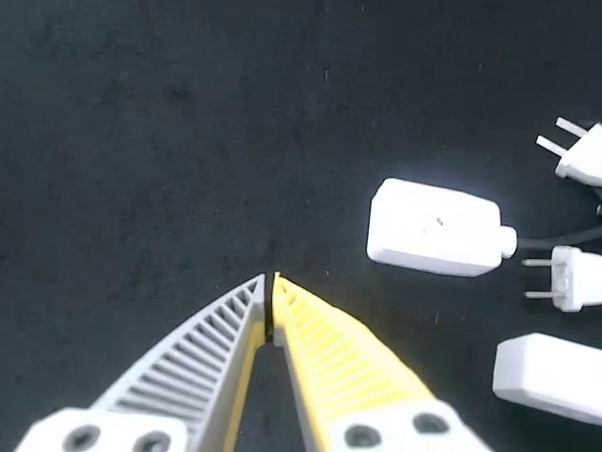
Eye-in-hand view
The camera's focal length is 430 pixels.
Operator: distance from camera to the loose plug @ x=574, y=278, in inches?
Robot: 6.3 inches
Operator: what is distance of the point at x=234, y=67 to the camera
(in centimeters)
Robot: 22.2 centimeters
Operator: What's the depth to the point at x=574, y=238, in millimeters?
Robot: 178 millimeters
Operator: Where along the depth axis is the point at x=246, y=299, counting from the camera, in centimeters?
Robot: 12.2 centimeters
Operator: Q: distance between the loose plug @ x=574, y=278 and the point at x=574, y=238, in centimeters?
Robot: 2.5 centimeters
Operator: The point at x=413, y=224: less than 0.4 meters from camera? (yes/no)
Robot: yes
